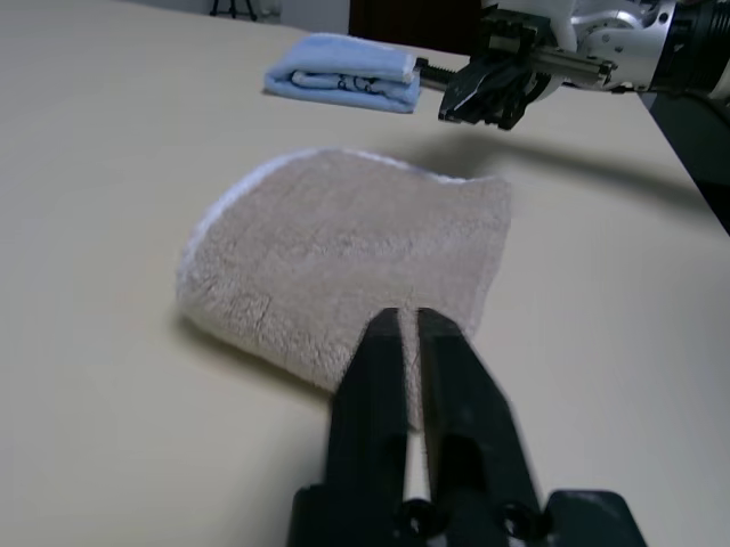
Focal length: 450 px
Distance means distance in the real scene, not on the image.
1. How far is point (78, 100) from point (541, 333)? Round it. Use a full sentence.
Point (78, 100) and point (541, 333) sit about 48cm from each other.
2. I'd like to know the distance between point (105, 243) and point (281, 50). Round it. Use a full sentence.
A straight line from point (105, 243) to point (281, 50) would be 50cm long.
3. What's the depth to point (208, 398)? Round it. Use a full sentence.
Point (208, 398) has a depth from the camera of 19cm.
